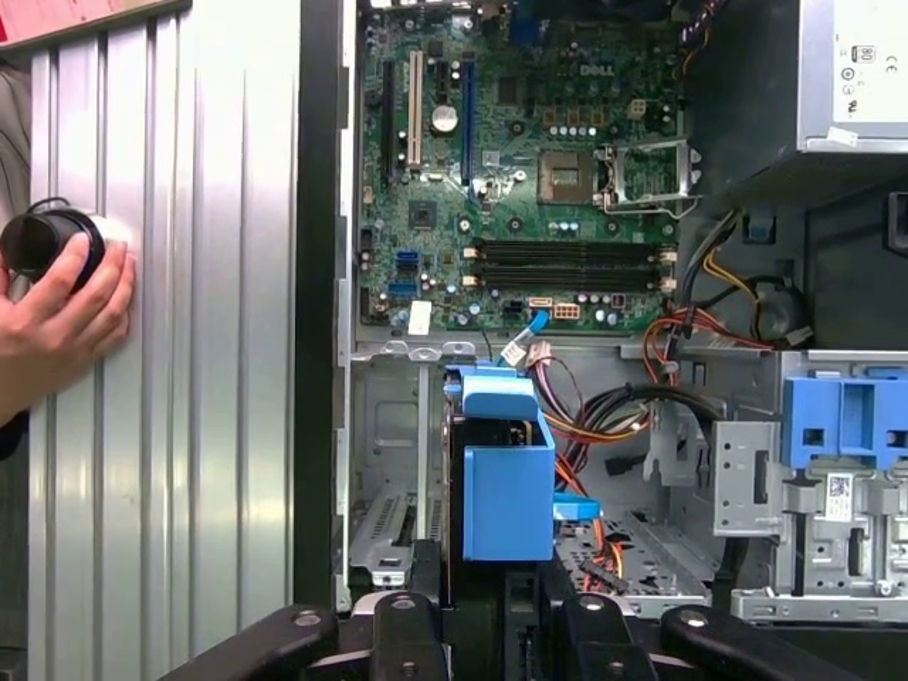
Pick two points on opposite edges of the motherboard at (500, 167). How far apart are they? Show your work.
Actual size ≈ 24.4 cm
Edges: (363, 164), (683, 172)
Size in the image = √((683 − 363)² + (172 − 164)²) = 320 px
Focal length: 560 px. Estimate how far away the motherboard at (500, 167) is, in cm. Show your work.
Distance = focal length × actual size / size in the image = 560 × 24.4 / 320 = 42.7 cm
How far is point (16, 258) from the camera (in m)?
0.402
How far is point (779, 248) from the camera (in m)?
0.443
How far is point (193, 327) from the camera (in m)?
0.456
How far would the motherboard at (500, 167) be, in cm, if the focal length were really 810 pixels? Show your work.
Distance = focal length × actual size / size in the image = 810 × 24.4 / 320 = 61.8 cm
